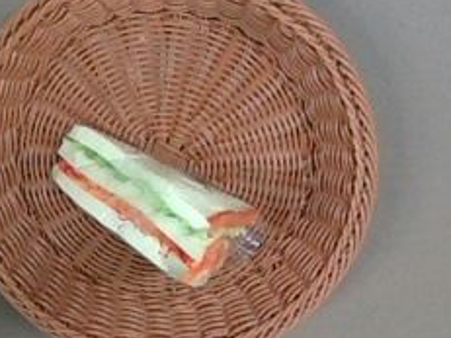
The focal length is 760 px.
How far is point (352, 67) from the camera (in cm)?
49.3
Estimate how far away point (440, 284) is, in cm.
59.8
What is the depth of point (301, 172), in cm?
55.9
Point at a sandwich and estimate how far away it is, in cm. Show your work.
Location: (155, 202)
Endpoints: (132, 248), (172, 168)
Size in pixels = √((172 − 132)² + (248 − 168)²) = 89 px
Actual size ≈ 6.1 cm
Distance = focal length × actual size / size in pixels = 760 × 6.1 / 89 = 52.1 cm
